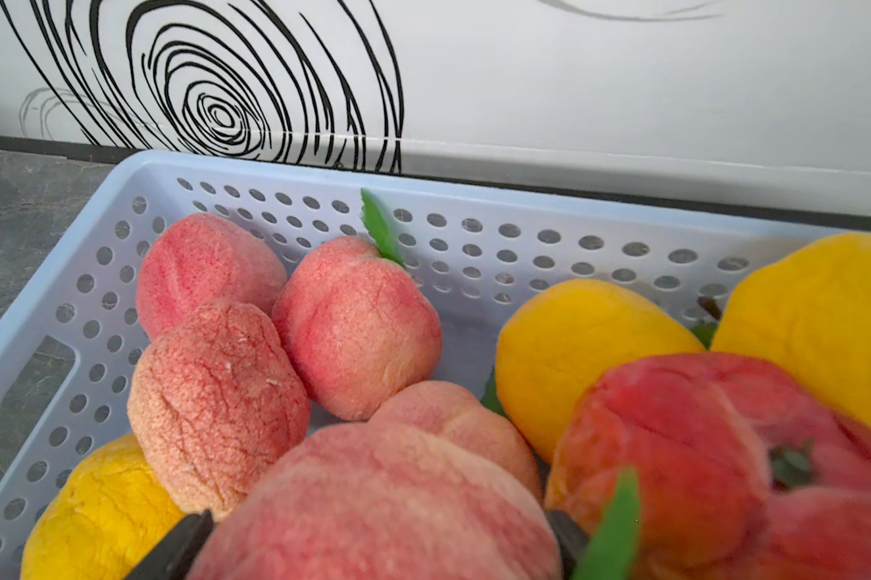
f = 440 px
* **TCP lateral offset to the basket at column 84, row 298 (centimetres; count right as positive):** -13
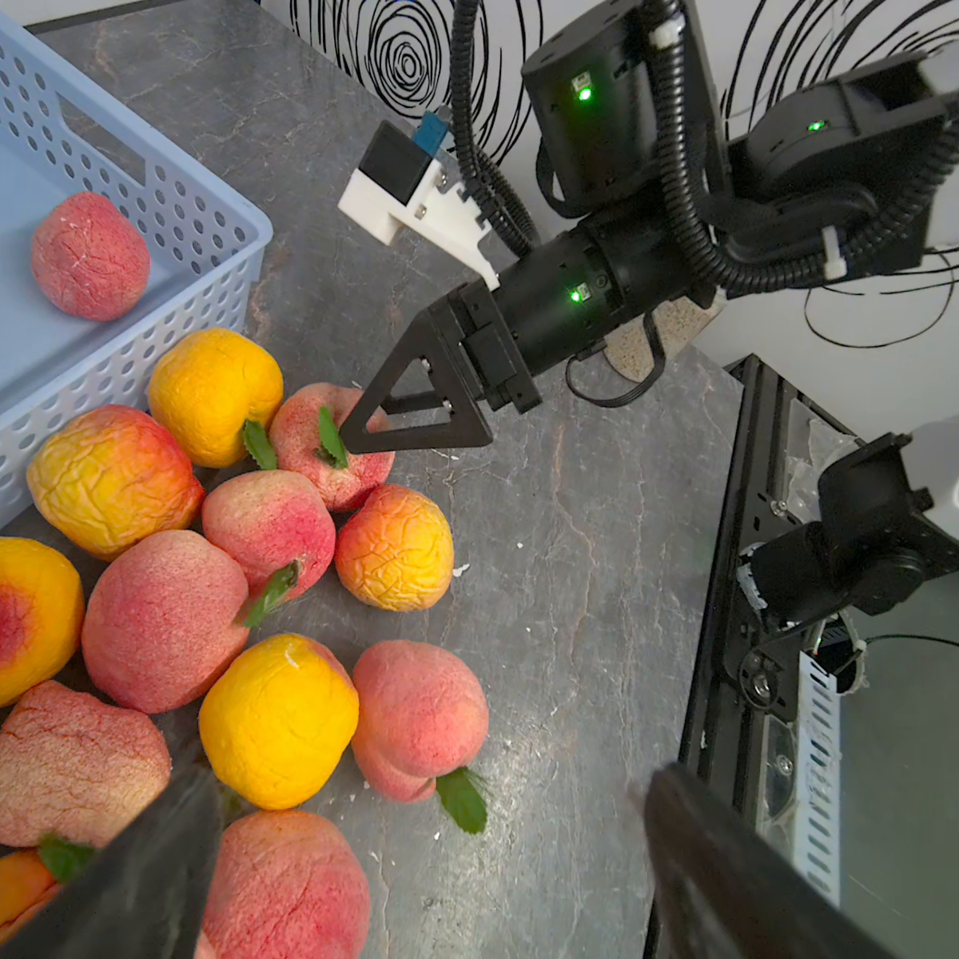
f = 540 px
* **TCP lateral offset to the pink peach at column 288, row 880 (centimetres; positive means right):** -5
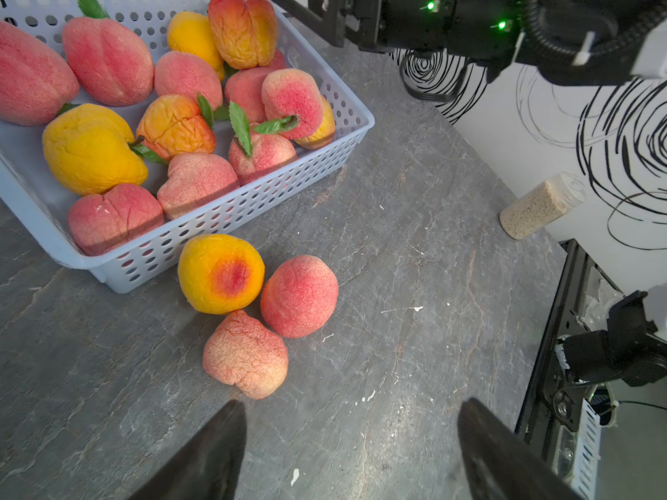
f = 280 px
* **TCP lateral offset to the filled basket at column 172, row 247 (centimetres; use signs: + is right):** -15
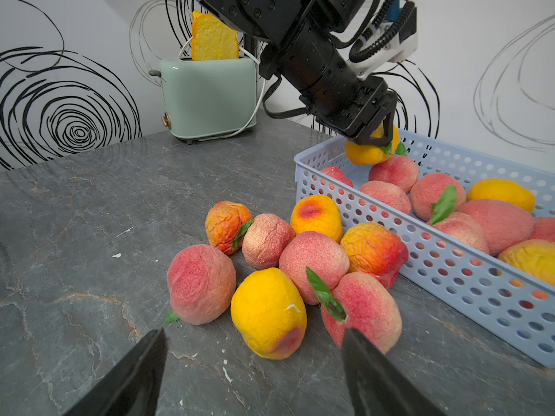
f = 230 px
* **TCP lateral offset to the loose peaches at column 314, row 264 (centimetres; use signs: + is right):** +6
